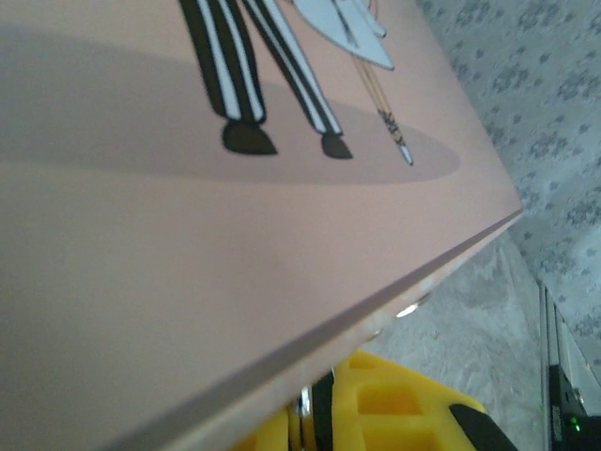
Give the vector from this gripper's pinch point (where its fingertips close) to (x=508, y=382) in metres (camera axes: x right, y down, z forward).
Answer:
(0.165, 0.093, 0.205)

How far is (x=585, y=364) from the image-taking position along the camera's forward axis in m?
0.578

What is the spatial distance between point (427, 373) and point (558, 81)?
51.8 cm

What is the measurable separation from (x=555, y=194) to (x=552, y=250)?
0.297ft

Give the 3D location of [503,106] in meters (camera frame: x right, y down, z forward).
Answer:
(0.307, -0.184, 0.564)

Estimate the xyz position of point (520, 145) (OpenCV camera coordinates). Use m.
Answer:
(0.334, -0.125, 0.566)

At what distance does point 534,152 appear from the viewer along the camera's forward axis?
0.559 m

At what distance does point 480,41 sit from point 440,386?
2.064 feet

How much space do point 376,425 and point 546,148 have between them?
2.046 feet

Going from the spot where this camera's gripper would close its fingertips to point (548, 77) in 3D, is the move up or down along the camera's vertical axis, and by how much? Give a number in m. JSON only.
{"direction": "up", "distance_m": 0.250}

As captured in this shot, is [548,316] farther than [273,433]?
Yes

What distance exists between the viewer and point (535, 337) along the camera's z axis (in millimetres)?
420

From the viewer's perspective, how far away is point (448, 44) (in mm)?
580

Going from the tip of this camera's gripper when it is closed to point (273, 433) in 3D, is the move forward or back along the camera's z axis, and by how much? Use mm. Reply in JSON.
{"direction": "back", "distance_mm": 38}

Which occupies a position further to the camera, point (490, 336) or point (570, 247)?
point (570, 247)

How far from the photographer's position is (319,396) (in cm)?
6.5

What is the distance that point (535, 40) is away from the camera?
524mm

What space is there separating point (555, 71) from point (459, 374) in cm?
49.6

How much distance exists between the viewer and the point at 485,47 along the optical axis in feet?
1.826

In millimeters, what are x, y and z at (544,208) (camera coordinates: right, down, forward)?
(374, -28, 570)

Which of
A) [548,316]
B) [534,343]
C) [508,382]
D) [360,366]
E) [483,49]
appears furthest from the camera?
[483,49]

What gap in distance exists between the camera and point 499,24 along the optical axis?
1.773ft

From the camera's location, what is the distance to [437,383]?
6.9cm

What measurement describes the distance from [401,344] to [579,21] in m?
0.553

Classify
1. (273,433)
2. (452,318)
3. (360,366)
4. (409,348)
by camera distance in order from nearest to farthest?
(273,433), (360,366), (409,348), (452,318)

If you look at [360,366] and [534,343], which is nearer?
[360,366]

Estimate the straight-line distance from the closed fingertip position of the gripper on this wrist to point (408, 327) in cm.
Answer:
13.8
